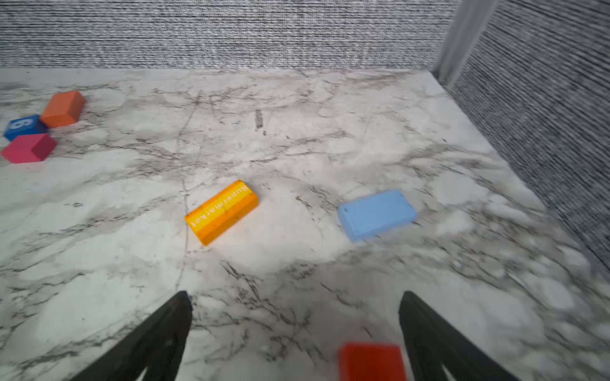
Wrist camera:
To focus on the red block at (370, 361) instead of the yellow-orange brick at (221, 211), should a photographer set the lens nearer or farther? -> nearer
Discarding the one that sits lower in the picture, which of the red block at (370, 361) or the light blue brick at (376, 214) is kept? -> the light blue brick
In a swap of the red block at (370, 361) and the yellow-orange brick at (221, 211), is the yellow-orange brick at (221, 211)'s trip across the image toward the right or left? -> right
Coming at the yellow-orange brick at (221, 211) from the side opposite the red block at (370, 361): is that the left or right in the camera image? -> left
